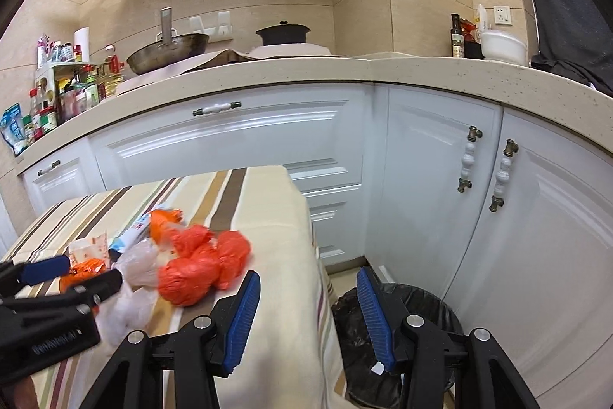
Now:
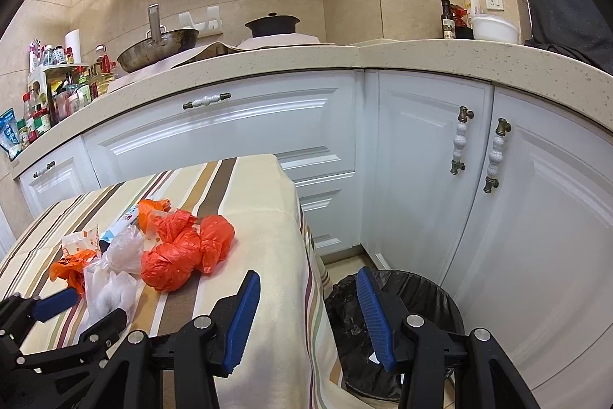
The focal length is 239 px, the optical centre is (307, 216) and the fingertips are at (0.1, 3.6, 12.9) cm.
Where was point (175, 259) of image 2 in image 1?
[193, 275]
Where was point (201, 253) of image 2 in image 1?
[219, 269]
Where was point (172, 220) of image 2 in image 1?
[190, 234]
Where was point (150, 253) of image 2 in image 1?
[167, 268]
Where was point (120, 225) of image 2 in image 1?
[130, 234]
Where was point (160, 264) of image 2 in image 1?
[177, 280]
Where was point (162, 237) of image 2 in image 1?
[178, 251]
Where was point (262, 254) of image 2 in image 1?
[279, 271]
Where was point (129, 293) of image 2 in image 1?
[147, 311]
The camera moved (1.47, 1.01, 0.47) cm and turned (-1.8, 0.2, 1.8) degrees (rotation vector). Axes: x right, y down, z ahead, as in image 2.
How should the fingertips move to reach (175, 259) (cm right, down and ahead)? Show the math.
Match in image 1: (193, 275)
Lens distortion: too large to triangulate
Depth ≈ 16.1 cm
Right of the camera ≈ -10.1 cm
Down from the camera ≈ 3.3 cm
Offset = (right, down, depth) − fingertips = (-10.1, 3.3, 16.1) − (0.1, 3.6, 12.9) = (-10.2, -0.3, 3.2) cm
Between the fingers? no
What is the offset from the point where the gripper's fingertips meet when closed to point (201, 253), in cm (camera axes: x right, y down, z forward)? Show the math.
Match in image 1: (219, 269)
Lens distortion: too large to triangulate
Depth ≈ 17.7 cm
Right of the camera ≈ -8.5 cm
Down from the camera ≈ 2.9 cm
Offset = (right, down, depth) − fingertips = (-8.5, 2.9, 17.7) − (0.1, 3.6, 12.9) = (-8.6, -0.7, 4.8) cm
Between the fingers? no
